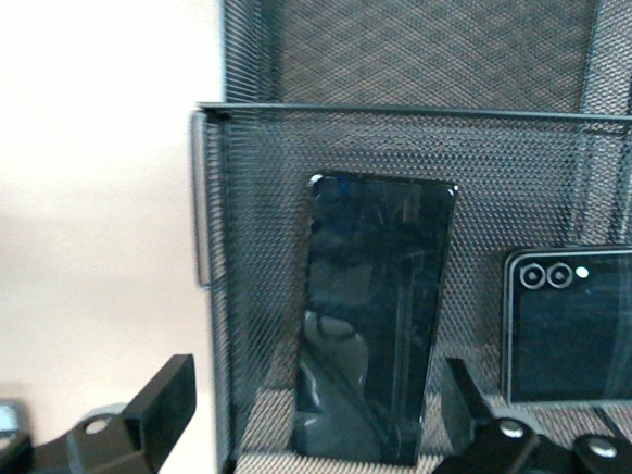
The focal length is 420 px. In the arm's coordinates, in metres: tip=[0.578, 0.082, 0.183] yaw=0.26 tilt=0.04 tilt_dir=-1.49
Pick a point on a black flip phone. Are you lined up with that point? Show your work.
Black flip phone: at (578, 302)
Going straight down, the gripper lands at: (328, 318)
Offset right in the image ≈ 0.124 m
Offset up in the image ≈ 0.007 m
Image right, in the arm's axes = (cos(yaw), sin(yaw)) = (cos(0.26), sin(0.26)) = (0.966, 0.257)
Image up, in the arm's axes = (-sin(yaw), cos(yaw)) = (-0.257, 0.966)
Move = offset right × image right + offset up × image up = 0.124 × (0.966, 0.257) + 0.007 × (-0.257, 0.966) = (0.118, 0.039) m
New position = tip + move = (0.578, 0.082) + (0.118, 0.039) = (0.696, 0.121) m
Distance to move = √(0.118² + 0.039²) = 0.124 m
Lined up (within 0.02 m)? 0.124 ≥ 0.02, so no
